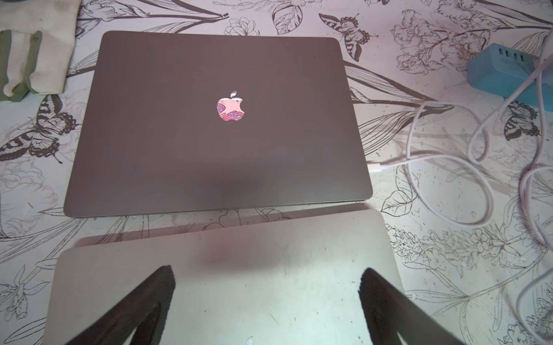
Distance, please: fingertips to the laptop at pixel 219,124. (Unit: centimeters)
Approximately 16 cm.
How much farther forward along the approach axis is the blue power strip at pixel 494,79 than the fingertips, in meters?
0.23 m more.
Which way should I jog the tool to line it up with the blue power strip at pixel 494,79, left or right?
Easy: right.
